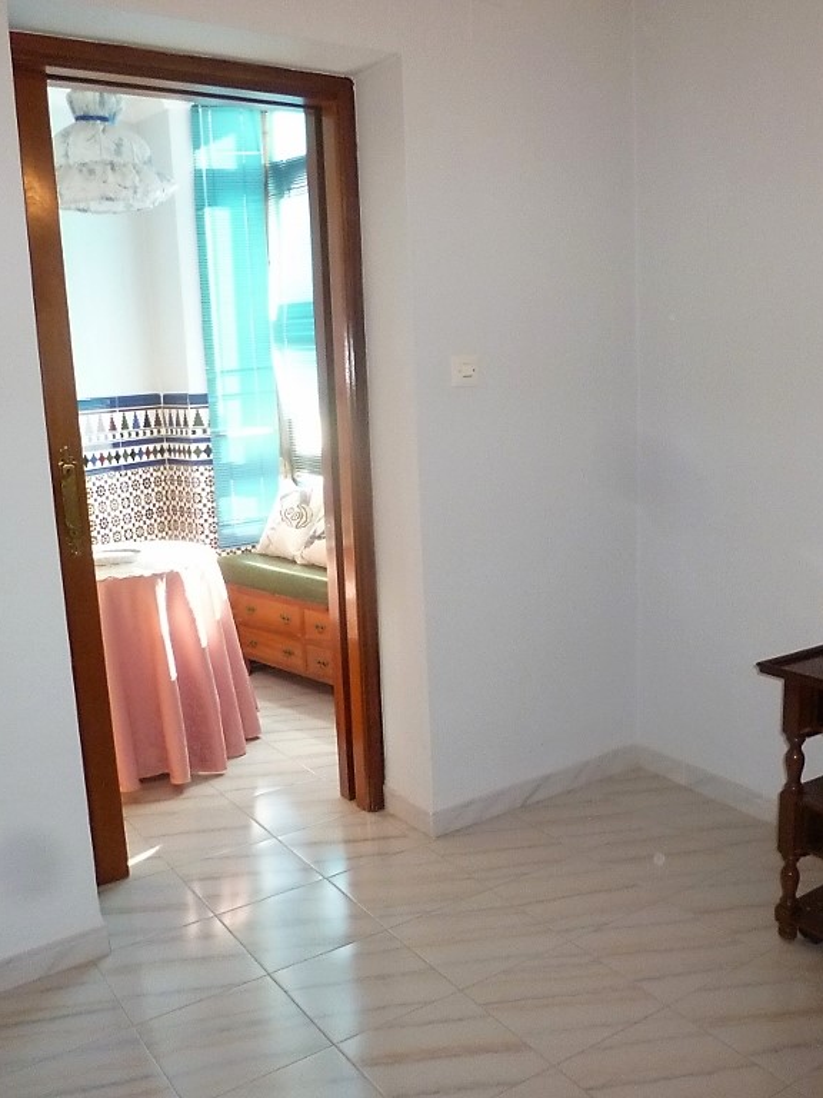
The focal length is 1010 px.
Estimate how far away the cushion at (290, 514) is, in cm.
487.0
